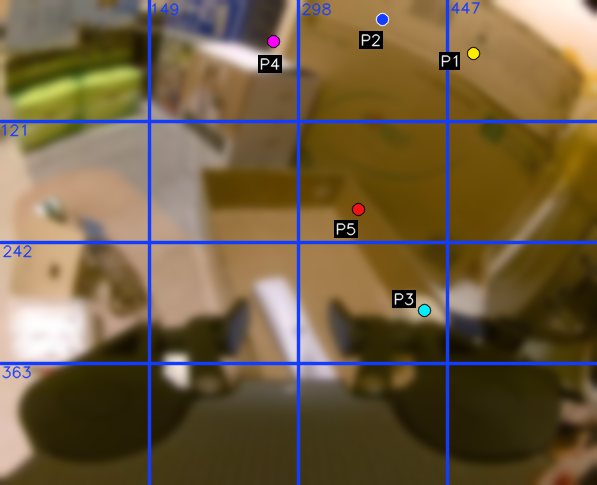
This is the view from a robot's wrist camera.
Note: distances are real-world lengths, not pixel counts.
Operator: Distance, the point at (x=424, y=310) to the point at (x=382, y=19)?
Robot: 34.3 centimetres.
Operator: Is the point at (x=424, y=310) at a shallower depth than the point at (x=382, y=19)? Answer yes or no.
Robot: Yes.
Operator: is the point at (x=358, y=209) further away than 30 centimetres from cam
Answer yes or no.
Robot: Yes.
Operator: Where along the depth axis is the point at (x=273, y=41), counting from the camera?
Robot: 38.7 centimetres.
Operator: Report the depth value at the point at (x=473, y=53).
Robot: 22.1 centimetres.
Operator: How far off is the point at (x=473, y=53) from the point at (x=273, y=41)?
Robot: 31.7 centimetres.
